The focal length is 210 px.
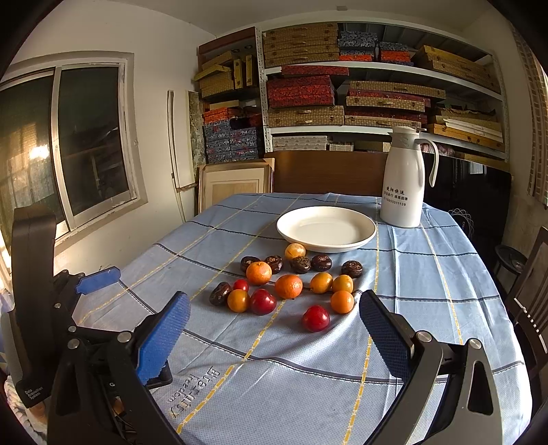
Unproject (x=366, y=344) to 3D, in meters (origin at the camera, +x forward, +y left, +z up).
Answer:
(0.244, -0.125, -0.154)

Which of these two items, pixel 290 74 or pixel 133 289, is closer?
pixel 133 289

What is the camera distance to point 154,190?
53.08 inches

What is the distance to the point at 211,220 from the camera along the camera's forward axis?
0.691 metres

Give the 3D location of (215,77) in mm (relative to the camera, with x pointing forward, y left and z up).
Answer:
(1362, 504, 1311)

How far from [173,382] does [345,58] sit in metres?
1.676

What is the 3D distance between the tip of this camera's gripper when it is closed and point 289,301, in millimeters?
230

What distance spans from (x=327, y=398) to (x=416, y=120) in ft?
5.026

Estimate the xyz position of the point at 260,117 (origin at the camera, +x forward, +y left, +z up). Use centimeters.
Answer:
(152.9, 12.3, 93.6)

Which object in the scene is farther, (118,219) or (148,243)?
(148,243)

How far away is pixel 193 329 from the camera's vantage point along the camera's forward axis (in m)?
0.288

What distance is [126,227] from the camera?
1.143 meters

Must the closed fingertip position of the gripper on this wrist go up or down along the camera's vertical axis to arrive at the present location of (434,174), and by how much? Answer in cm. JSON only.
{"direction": "up", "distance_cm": 20.2}

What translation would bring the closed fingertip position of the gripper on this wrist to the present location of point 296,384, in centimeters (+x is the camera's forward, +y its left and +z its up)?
(7.2, -2.4, -14.2)

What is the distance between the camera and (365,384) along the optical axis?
0.186 metres

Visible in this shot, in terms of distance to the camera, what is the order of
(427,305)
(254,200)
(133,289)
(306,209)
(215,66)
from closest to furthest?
1. (427,305)
2. (133,289)
3. (306,209)
4. (254,200)
5. (215,66)

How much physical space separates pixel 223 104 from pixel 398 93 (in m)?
1.388

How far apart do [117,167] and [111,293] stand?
3.941 feet

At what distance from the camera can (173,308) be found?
0.301 ft

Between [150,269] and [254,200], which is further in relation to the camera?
[254,200]

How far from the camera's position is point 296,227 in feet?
1.932

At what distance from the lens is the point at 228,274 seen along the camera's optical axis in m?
0.425

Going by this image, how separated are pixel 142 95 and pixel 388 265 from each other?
5.586ft

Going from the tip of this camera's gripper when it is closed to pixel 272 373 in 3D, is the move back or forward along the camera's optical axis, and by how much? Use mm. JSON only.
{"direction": "forward", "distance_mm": 86}

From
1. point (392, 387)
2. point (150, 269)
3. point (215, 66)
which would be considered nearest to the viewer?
point (392, 387)

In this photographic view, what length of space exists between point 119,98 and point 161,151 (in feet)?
1.856

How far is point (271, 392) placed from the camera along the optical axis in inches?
7.56
